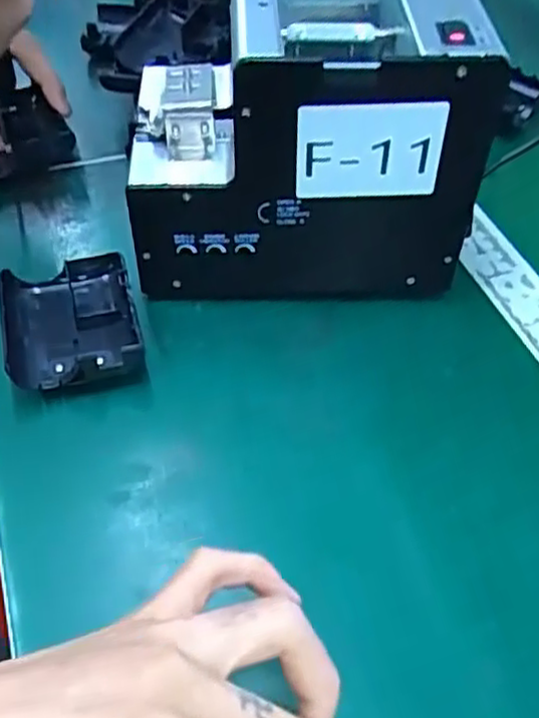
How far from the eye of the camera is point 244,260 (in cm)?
40.0

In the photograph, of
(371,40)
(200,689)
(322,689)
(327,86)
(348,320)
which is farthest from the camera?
(348,320)

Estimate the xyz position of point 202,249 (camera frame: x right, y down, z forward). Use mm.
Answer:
(-37, -60, 392)

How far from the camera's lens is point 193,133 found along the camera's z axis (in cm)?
37.3

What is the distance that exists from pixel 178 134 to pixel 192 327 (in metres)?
0.11

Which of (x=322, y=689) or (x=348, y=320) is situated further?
(x=348, y=320)

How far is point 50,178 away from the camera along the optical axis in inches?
19.00

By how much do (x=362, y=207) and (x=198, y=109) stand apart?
0.10 m

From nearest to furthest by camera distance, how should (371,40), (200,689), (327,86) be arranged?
(200,689), (327,86), (371,40)

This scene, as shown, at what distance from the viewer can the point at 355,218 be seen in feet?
1.25

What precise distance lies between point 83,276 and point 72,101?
0.528 ft

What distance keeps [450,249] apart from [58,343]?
220 mm

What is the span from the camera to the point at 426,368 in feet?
1.30

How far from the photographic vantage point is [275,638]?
22.7 centimetres

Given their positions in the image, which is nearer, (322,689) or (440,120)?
(322,689)

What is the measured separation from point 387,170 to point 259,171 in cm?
6.4

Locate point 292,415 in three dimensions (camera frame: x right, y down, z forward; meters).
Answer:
(0.013, 0.031, 0.396)

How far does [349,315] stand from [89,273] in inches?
5.92

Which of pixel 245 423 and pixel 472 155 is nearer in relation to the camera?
pixel 472 155

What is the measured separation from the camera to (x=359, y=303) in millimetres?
426

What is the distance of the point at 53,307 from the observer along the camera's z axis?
40.3cm

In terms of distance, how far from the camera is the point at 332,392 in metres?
0.40

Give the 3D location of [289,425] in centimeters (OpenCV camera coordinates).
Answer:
(1.1, 3.7, 39.4)
